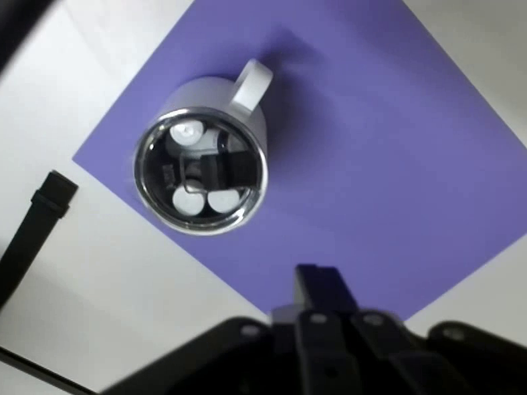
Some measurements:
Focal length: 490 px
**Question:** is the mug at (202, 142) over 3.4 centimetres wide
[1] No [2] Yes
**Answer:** 2

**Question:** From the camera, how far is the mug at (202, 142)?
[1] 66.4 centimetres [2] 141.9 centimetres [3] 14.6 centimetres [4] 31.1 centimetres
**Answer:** 4

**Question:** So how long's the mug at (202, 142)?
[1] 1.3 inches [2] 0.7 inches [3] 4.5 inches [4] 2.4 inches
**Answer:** 3

